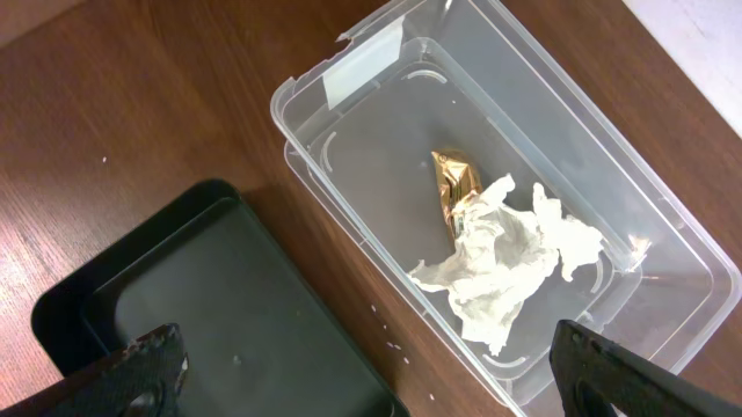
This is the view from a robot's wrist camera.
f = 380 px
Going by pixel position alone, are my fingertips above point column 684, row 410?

Yes.

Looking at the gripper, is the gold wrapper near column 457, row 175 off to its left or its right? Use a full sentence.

The lateral correction needed for the gold wrapper near column 457, row 175 is to the right.

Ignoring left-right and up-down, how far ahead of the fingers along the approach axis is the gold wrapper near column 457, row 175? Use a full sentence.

Ignoring sideways offset, the gold wrapper near column 457, row 175 is ahead of the fingertips along the gripper's pointing direction by 9.5 inches.

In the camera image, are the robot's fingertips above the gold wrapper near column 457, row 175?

No.

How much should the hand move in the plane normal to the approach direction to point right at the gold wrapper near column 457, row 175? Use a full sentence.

Aligning the claw with the gold wrapper near column 457, row 175 in the gripper's own frame takes 3.0 inches right and 1.9 inches down.

